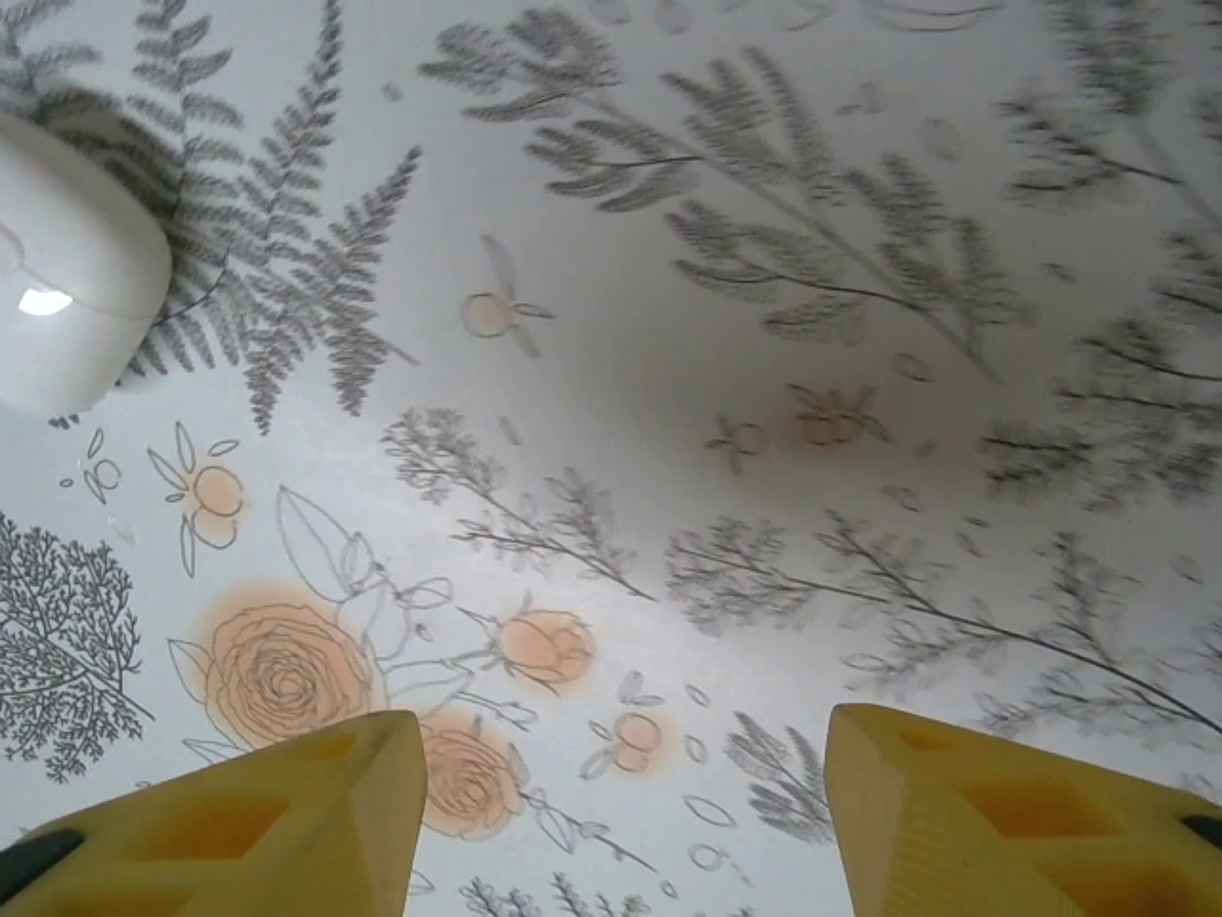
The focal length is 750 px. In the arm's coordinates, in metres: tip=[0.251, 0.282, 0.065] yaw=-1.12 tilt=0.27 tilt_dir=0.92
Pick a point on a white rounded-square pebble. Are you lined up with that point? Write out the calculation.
White rounded-square pebble: at (58, 268)
Spot straight below the gripper: (655, 591)
Error right in the image ~ -0.097 m
Error up in the image ~ 0.062 m
Image right, in the arm's axes = (cos(yaw), sin(yaw)) = (cos(-1.12), sin(-1.12)) = (0.436, -0.900)
Image up, in the arm's axes = (-sin(yaw), cos(yaw)) = (0.900, 0.436)
Move = error right * image right + error up * image up = -0.097 * (0.436, -0.900) + 0.062 * (0.900, 0.436) = (0.014, 0.114) m
Goal = tip + move = (0.251, 0.282) + (0.014, 0.114) = (0.265, 0.396) m
Length of the move = sqrt(0.014**2 + 0.114**2) = 0.115 m
Lined up (within 0.02 m)? 0.115 >= 0.02, so no
